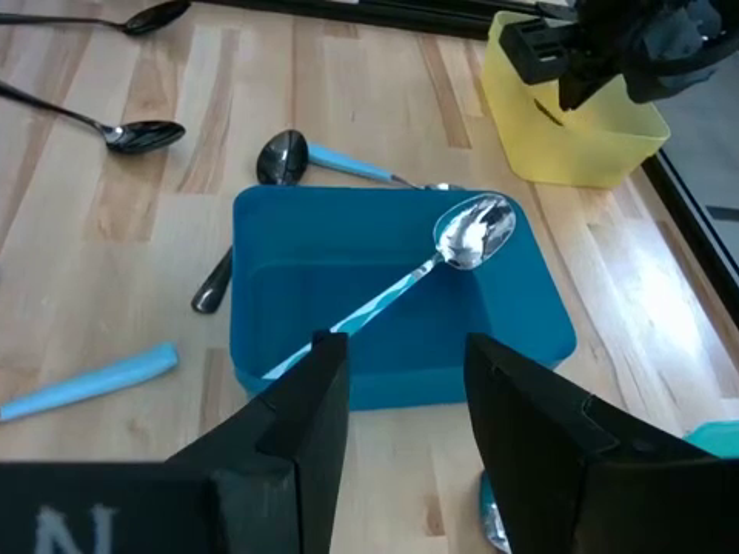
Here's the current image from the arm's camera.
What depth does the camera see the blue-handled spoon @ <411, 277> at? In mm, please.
approximately 311 mm
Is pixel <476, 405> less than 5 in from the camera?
yep
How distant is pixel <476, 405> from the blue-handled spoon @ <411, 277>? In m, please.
approximately 0.216 m
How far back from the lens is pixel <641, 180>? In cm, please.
approximately 48.8 cm
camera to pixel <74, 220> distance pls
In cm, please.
approximately 33.7 cm
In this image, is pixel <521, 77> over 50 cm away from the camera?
nope
